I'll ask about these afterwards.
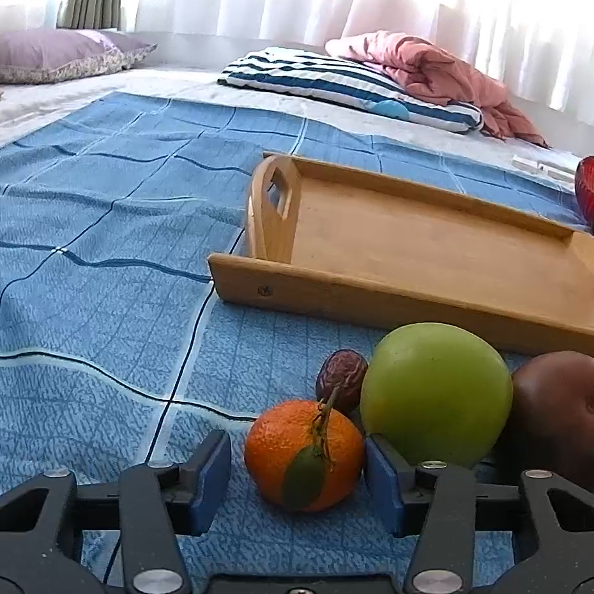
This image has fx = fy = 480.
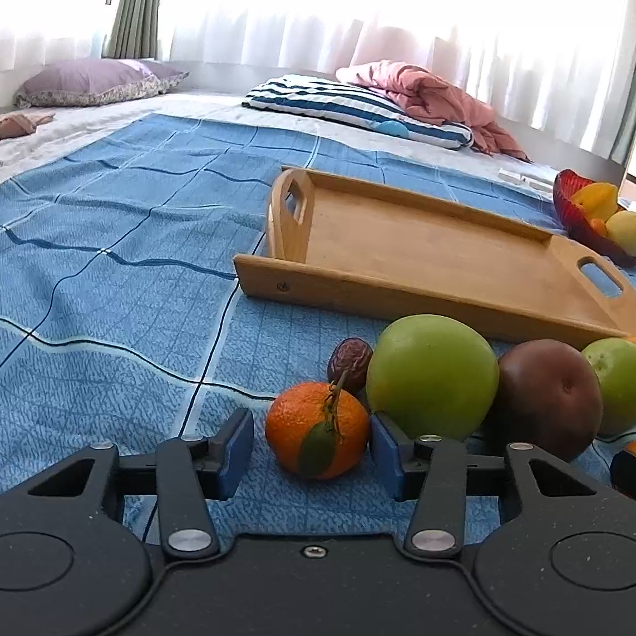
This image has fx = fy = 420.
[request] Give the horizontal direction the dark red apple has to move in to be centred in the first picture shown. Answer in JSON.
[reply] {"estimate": "left"}
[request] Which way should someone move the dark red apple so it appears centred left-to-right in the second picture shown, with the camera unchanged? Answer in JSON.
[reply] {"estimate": "left"}
